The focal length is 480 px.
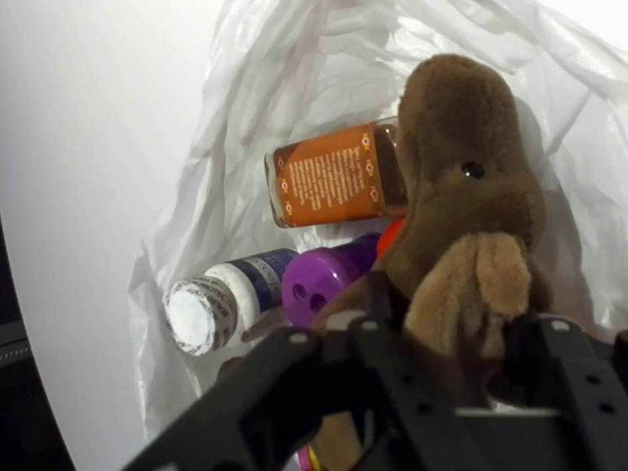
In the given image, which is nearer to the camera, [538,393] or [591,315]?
[538,393]

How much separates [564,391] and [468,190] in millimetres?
74

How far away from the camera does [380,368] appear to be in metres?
0.098

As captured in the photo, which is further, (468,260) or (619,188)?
(619,188)

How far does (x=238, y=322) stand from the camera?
0.249 meters

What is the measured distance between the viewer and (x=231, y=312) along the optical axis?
244mm

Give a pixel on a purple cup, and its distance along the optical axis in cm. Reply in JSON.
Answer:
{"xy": [320, 275], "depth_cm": 22.2}

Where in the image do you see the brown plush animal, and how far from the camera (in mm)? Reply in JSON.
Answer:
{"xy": [460, 150], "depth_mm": 154}

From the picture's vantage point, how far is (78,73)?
46.9cm

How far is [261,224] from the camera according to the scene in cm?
31.3

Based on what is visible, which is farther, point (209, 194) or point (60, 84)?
point (60, 84)

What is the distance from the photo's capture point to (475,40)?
195 millimetres

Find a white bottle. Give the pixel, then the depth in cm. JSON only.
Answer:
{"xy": [228, 301], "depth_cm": 24.4}

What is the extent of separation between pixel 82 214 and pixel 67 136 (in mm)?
80

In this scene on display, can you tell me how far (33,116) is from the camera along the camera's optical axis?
55.8 centimetres

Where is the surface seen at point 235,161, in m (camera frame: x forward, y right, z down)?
(0.252, -0.040, -0.038)

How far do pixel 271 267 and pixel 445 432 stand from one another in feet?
0.643

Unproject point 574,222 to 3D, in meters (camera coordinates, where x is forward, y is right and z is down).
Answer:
(0.183, 0.103, -0.005)

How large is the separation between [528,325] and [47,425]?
804mm

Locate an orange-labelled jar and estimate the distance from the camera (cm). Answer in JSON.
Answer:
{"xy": [330, 176], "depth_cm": 22.7}

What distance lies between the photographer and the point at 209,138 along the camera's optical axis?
9.02 inches
